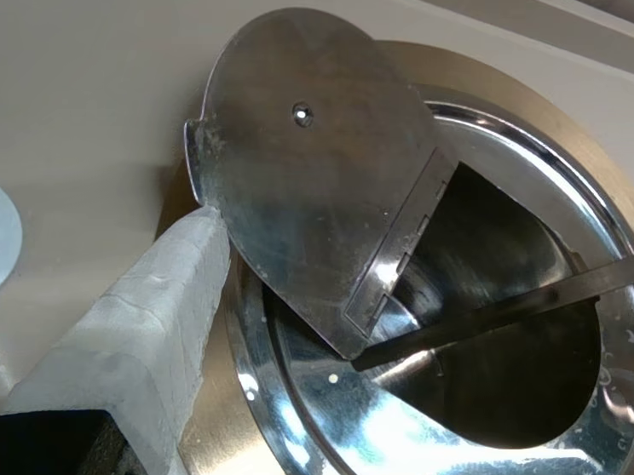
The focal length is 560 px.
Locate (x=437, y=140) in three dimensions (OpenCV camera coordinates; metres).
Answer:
(0.065, -0.052, 0.291)

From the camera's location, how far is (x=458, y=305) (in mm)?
263

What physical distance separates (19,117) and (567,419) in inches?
10.52

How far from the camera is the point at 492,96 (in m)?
0.322

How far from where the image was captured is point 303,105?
0.778 feet

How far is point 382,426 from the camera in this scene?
0.725 ft

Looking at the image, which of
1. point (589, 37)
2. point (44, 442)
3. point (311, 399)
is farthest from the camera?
point (589, 37)

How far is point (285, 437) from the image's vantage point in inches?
8.11

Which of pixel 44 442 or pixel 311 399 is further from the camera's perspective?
pixel 311 399

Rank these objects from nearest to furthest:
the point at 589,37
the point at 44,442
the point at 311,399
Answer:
1. the point at 44,442
2. the point at 311,399
3. the point at 589,37

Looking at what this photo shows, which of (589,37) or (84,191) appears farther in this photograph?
(589,37)

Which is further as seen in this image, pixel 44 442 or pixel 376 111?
pixel 376 111

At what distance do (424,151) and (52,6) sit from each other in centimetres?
17.7

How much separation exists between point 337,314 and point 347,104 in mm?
96

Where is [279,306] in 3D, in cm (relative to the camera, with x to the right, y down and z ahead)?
(-1.5, 2.9, 23.3)

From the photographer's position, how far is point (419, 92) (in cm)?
29.9

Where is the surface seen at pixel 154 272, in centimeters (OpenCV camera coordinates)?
(-3.0, 0.7, 10.7)

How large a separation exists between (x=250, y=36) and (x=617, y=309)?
0.234 m

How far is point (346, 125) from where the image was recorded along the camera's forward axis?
0.252 metres

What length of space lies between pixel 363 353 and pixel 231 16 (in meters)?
0.178

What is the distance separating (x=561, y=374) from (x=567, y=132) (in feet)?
0.532

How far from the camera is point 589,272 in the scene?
285 millimetres

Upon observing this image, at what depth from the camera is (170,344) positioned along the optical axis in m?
0.098
